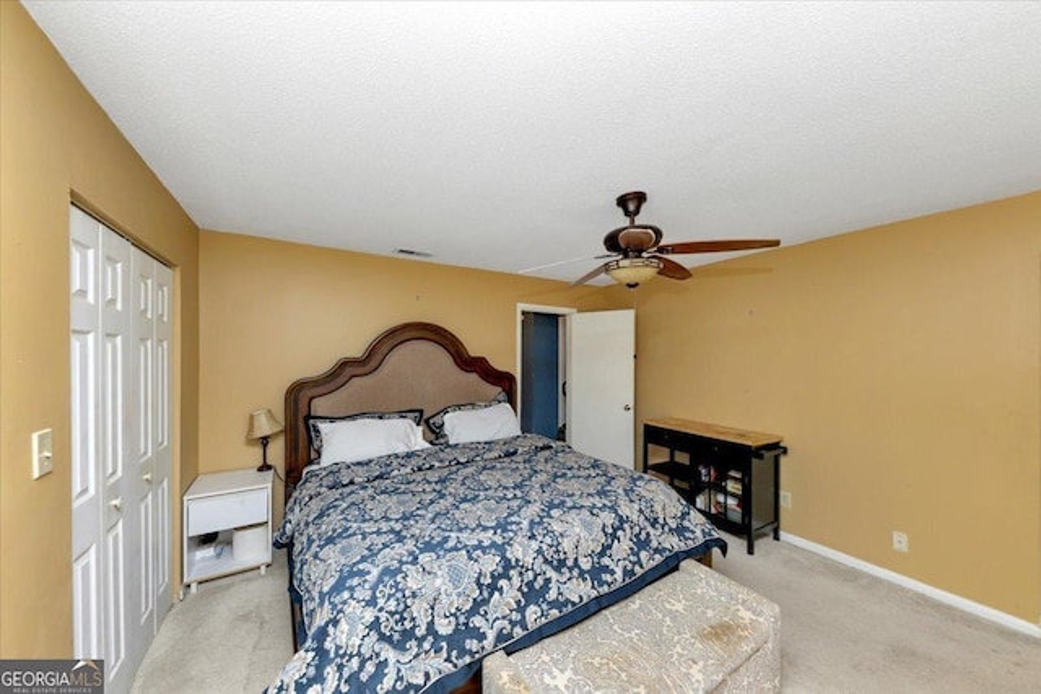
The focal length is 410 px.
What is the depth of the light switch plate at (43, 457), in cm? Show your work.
Endpoints: (42, 429), (41, 477)
Real size ≈ 13.2 cm
Apparent size = √((42 − 41)² + (477 − 429)²) = 48 px
Distance = focal length × real size / apparent size = 410 × 13.2 / 48 = 112.8 cm
